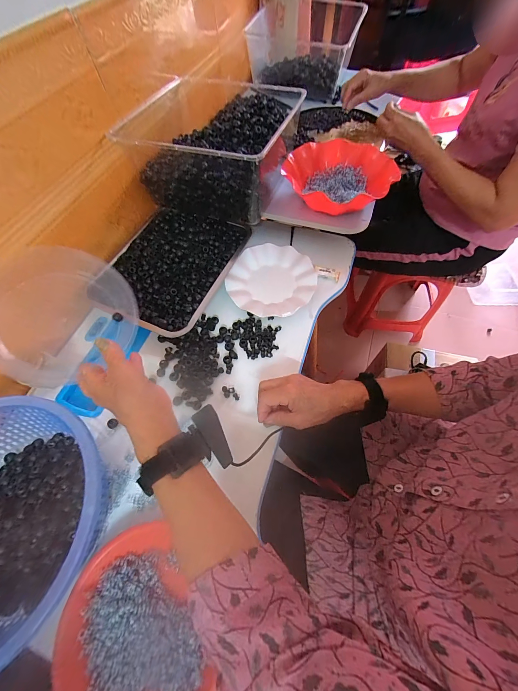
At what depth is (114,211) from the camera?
54.5cm

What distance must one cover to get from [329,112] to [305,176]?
15.28 inches

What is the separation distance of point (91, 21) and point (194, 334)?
502 millimetres

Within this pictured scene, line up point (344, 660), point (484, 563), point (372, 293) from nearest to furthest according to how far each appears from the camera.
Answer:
1. point (344, 660)
2. point (484, 563)
3. point (372, 293)

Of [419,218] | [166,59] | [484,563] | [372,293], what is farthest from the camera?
[372,293]

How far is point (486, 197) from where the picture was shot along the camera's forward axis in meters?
0.541

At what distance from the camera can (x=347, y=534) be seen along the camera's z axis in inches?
17.46

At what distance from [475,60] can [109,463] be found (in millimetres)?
1345

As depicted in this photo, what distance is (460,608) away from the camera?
21.8 cm

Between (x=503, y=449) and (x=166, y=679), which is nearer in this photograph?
(x=503, y=449)

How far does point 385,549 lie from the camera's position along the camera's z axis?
1.231 feet

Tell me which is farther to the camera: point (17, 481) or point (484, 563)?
point (17, 481)

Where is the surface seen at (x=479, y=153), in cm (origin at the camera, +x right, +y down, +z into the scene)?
(47.4, -41.3, 55.3)

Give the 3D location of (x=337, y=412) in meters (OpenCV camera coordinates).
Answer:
(0.115, 0.096, 0.405)

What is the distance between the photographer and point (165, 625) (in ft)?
1.120

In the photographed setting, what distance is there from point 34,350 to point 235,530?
44.7cm

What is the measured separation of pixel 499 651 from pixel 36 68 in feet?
2.444

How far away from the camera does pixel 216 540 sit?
0.258 metres

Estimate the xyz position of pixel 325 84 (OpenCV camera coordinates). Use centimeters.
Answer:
(20.2, -79.4, 78.1)

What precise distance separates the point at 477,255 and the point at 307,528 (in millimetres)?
772

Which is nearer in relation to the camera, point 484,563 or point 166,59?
point 484,563

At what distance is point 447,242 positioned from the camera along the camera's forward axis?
0.697 m

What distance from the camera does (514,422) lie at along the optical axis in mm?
286
